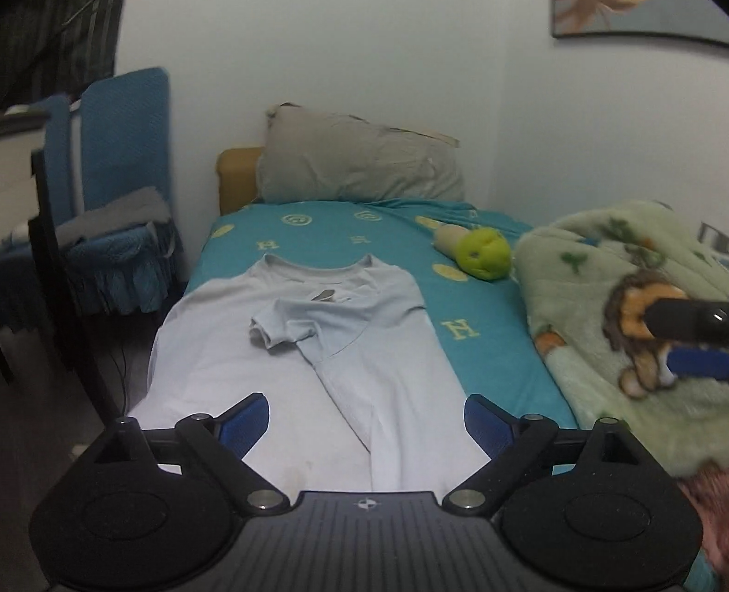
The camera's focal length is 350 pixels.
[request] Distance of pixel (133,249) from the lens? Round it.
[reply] It's about 73 centimeters away.
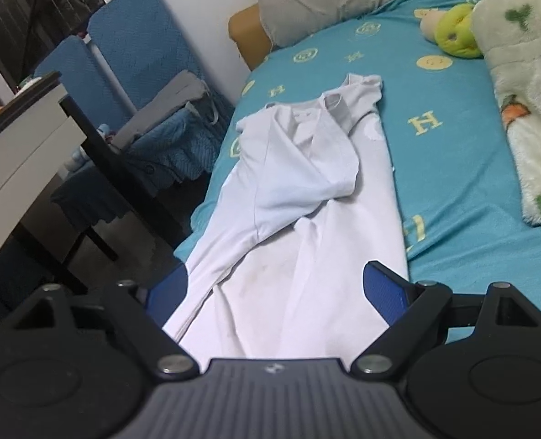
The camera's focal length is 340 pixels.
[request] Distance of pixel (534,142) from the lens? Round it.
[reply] It's about 27 centimeters away.
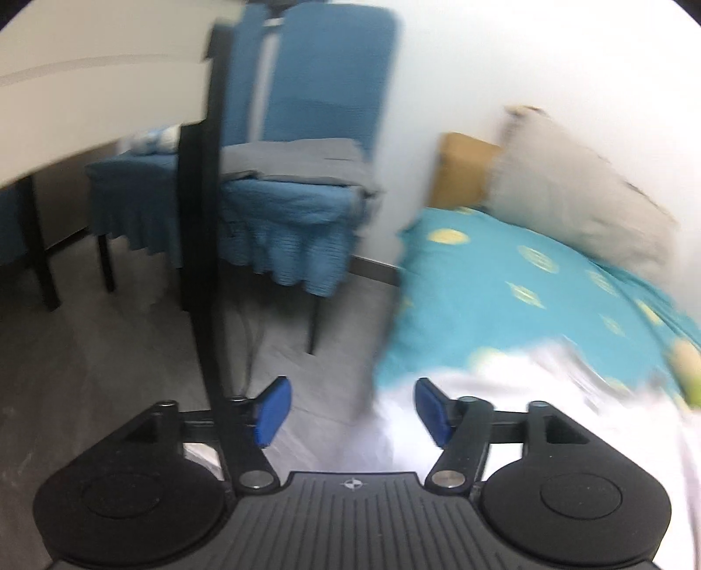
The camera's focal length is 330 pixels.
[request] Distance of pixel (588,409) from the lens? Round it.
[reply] It's about 25 centimeters away.
